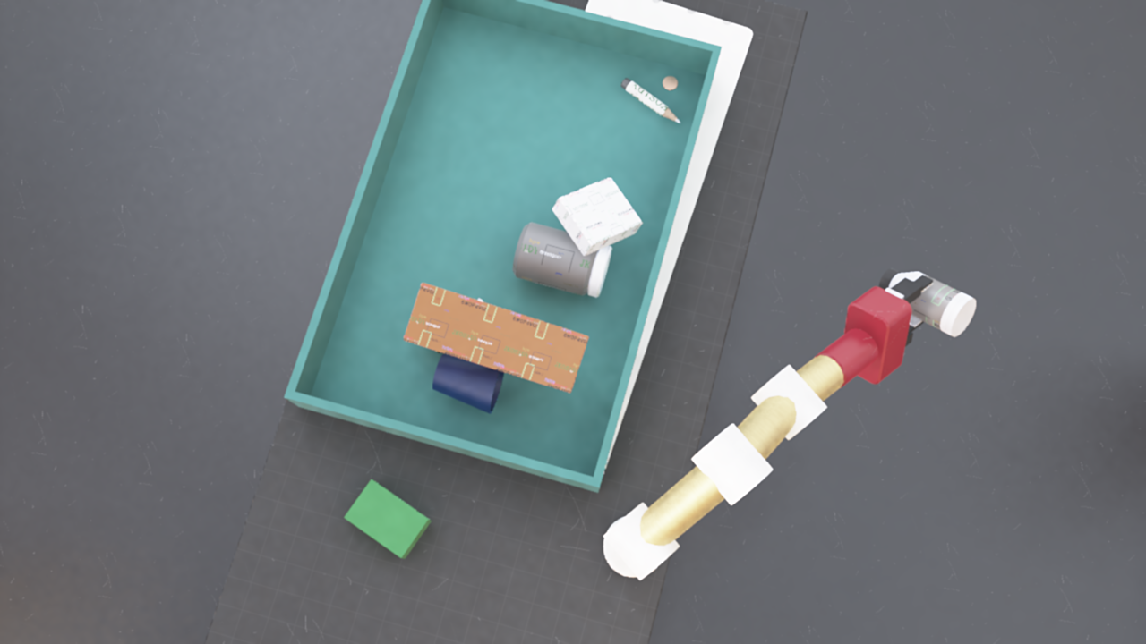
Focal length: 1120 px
the box at x=596, y=216 z distance from camera: 1.41 m
d(the surface at x=628, y=191, the cup at x=468, y=382): 0.34 m
point-to-point distance the box at x=596, y=216–the block at x=388, y=519: 0.46 m
Euclidean the surface at x=392, y=254–the surface at x=320, y=304: 0.14 m
point-to-point distance the surface at x=922, y=190–the surface at x=559, y=605: 1.22 m
the block at x=388, y=519 distance from viewpoint: 1.38 m
estimated depth of the cup at x=468, y=382: 1.39 m
nearer item, the surface at x=401, y=65 vs the surface at x=922, y=190: The surface at x=401, y=65
